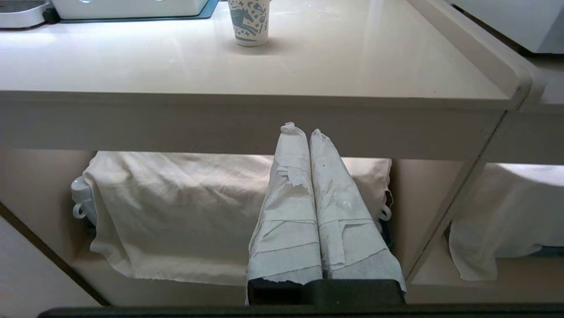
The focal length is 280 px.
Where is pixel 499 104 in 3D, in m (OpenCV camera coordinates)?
(0.251, -0.064, 0.331)

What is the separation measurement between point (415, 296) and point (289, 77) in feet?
2.132

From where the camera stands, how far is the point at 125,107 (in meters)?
0.367

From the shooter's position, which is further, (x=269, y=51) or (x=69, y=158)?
(x=69, y=158)

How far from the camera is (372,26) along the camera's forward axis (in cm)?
52.4

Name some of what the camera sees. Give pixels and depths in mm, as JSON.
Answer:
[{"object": "draped cloth", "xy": [176, 207], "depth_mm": 681}]

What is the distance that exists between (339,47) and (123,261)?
2.283ft

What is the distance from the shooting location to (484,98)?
0.327 metres

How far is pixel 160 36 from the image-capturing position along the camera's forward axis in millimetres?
495

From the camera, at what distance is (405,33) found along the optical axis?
0.492 m

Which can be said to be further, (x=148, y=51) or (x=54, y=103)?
(x=148, y=51)

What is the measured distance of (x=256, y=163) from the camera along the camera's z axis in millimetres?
685

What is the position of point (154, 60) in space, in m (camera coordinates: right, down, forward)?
(-0.190, -0.146, 0.419)

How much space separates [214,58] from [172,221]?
17.42 inches

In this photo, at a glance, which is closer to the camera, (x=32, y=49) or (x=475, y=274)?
(x=32, y=49)

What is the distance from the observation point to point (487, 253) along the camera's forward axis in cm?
66.7

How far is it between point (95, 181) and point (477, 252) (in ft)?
3.003

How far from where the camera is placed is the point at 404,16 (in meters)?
0.570
